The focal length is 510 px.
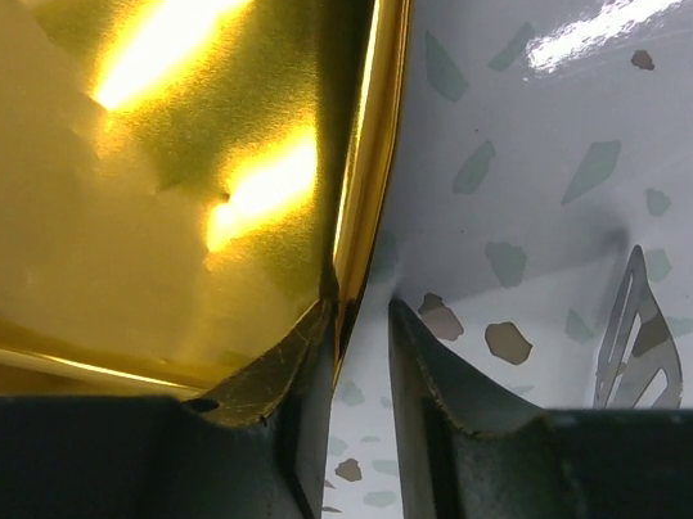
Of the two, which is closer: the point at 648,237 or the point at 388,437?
the point at 648,237

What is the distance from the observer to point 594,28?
3.66 inches

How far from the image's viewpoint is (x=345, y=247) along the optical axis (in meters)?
0.133

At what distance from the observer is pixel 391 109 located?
10.7 cm

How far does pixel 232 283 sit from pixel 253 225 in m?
0.024

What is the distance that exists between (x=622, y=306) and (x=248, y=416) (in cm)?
11.2

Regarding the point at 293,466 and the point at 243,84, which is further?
the point at 243,84

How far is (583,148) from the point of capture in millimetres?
109

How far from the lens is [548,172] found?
114 millimetres

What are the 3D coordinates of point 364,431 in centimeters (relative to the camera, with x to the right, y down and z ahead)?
(0.7, 6.7, 19.7)

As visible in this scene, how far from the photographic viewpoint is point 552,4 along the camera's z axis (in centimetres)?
9.1

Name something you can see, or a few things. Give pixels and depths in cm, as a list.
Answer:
- gold lid (138, 193): 13.3 cm

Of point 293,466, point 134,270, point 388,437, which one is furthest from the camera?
point 388,437

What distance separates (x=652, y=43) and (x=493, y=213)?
48 mm

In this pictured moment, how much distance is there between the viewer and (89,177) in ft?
0.432

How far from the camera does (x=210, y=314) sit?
160mm

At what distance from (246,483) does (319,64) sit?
0.081 metres

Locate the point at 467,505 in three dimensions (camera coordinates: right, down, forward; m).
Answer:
(0.014, 0.028, 0.058)
